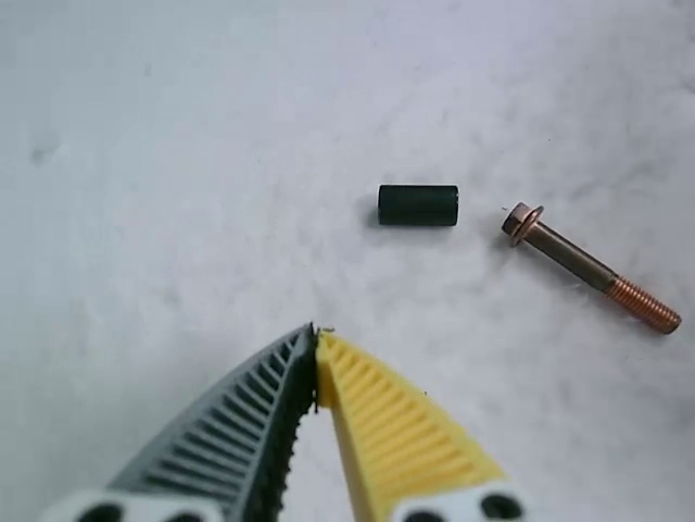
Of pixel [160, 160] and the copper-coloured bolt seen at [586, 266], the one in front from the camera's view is the copper-coloured bolt seen at [586, 266].
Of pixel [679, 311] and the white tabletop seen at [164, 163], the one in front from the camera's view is pixel [679, 311].
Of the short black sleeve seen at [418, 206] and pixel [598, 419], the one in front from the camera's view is pixel [598, 419].
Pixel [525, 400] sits 6.9 inches from the camera.
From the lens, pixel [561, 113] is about 9.0 inches away.
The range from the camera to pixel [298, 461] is 6.8 inches.
